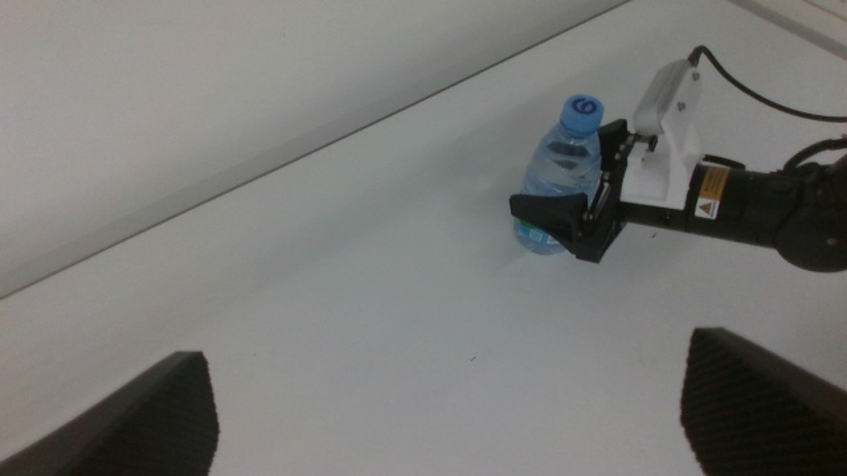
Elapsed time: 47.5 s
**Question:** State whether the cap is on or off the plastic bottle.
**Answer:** The cap is on the bottle.

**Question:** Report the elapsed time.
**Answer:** The elapsed time is 47.5 s.

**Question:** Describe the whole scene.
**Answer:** A black robot arm with a white-cased device mounted on it reaches in from the right, its gripper around a clear plastic item with a blue cap. The surface is pale and mostly bare, with a plain light panel or wall running along the upper left. Two dark, blurry gripper fingers show at the bottom corners of the view.

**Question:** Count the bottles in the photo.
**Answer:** There is one bottle.

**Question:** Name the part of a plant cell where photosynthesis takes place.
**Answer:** Photosynthesis takes place in the chloroplasts.

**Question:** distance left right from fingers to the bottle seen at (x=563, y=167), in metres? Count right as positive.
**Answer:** +0.113

